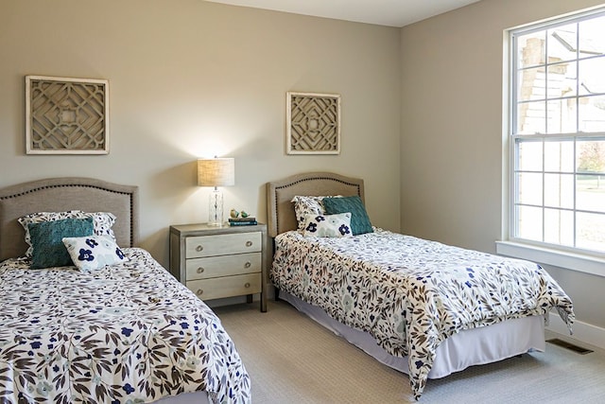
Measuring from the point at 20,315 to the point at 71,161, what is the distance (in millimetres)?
1988

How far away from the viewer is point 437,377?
297cm

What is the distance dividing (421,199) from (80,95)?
334 centimetres

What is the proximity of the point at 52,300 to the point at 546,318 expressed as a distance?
118 inches

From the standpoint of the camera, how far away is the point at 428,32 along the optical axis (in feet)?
16.7

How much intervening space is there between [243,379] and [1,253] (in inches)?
94.4

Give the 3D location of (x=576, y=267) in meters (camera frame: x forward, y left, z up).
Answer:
(3.76, -2.00, -0.48)

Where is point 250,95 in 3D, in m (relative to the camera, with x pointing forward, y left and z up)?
(4.77, 0.48, 0.99)

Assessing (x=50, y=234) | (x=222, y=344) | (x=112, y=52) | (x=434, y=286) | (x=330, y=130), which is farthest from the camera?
(x=330, y=130)

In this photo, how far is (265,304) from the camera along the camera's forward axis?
4.53 metres

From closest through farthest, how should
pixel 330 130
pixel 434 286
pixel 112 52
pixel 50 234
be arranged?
pixel 434 286
pixel 50 234
pixel 112 52
pixel 330 130

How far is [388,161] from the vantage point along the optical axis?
555 centimetres

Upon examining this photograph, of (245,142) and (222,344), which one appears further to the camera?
(245,142)

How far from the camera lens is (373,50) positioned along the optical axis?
5367 mm

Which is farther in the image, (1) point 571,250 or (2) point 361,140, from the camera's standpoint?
(2) point 361,140

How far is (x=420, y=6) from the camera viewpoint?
15.4ft

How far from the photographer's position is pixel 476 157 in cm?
462

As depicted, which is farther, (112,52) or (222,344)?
(112,52)

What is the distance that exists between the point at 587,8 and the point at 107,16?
11.9 ft

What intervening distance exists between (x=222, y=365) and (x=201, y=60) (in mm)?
3022

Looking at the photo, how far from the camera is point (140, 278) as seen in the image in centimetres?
310

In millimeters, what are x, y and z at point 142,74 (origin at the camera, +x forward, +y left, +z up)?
(4305, 1341, 1068)

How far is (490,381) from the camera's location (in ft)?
10.0
